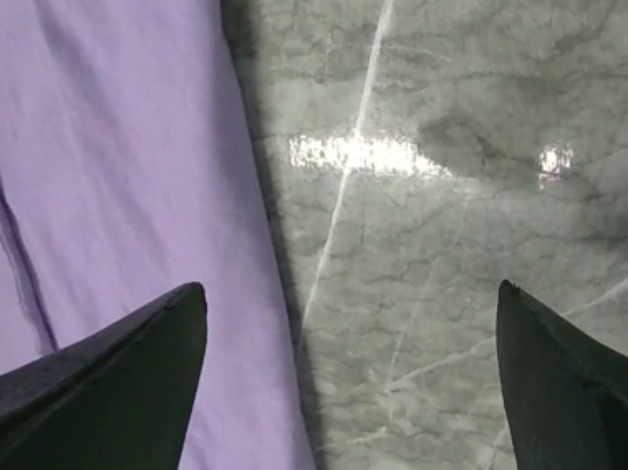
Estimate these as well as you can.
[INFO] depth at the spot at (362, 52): 17 cm.
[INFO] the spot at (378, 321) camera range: 21 cm.
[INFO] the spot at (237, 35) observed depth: 19 cm.
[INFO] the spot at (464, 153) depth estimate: 17 cm.
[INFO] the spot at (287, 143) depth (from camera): 20 cm.
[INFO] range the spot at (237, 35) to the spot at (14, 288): 19 cm.
